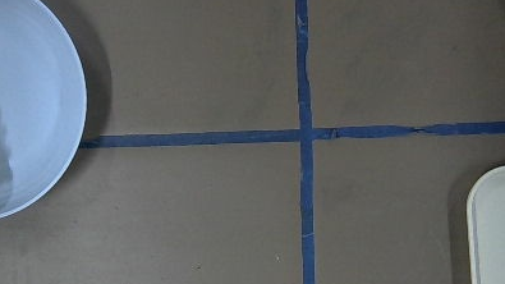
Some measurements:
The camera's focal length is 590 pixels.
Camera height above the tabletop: 497mm
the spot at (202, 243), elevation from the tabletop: 0mm
